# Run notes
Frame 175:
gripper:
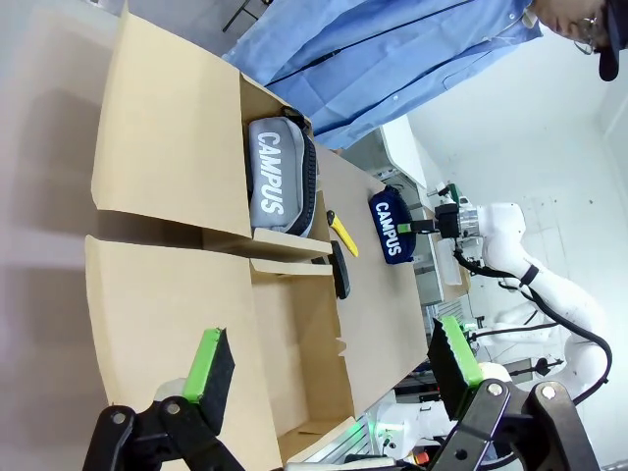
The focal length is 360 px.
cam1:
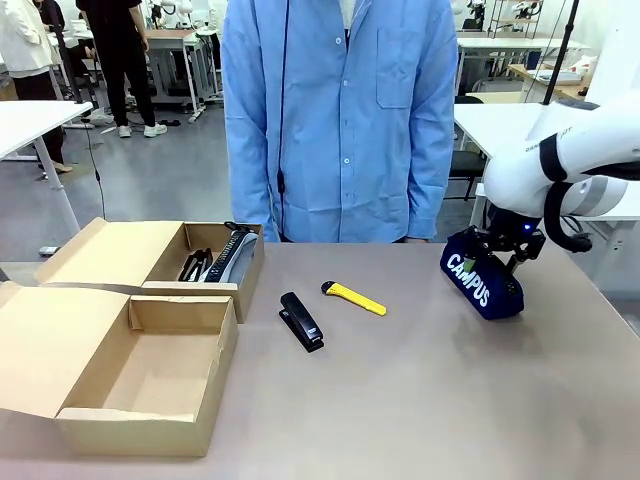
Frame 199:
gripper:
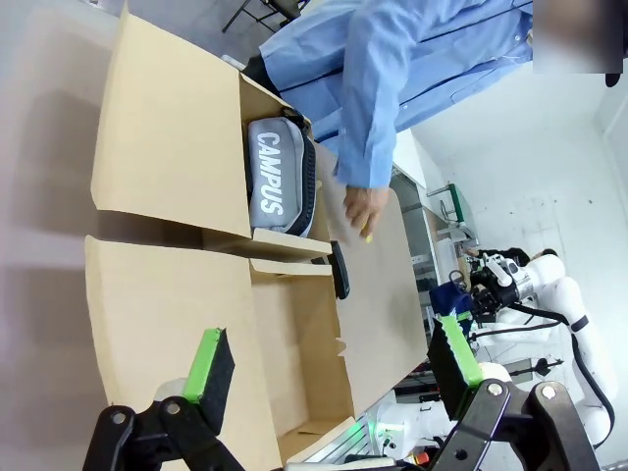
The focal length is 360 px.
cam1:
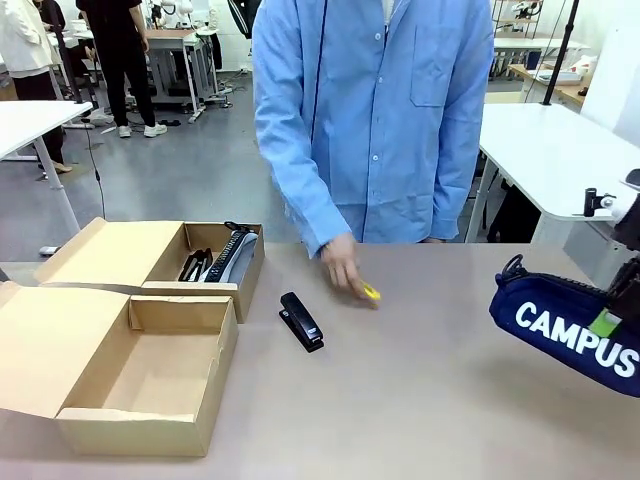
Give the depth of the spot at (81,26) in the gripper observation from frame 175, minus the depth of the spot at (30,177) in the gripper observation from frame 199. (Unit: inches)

2.4

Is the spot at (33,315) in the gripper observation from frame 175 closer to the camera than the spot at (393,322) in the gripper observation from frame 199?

yes

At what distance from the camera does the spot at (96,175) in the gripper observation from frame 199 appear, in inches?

9.6

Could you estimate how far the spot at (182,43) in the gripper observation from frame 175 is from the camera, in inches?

13.8

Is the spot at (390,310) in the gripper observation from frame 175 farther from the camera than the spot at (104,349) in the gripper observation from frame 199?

yes

